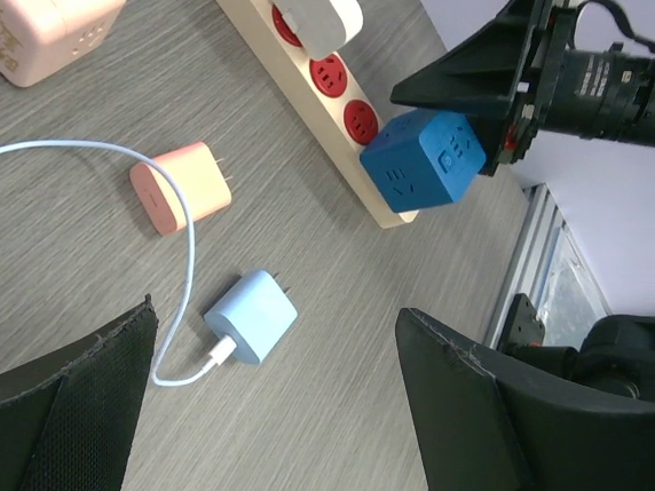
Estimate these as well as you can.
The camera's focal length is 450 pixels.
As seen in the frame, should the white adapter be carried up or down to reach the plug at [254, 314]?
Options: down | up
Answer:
down
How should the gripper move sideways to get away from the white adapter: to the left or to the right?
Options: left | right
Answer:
left
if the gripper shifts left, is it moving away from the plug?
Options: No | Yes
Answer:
No
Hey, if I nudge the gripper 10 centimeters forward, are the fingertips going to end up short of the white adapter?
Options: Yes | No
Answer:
Yes
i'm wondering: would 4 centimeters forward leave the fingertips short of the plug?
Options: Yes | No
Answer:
Yes
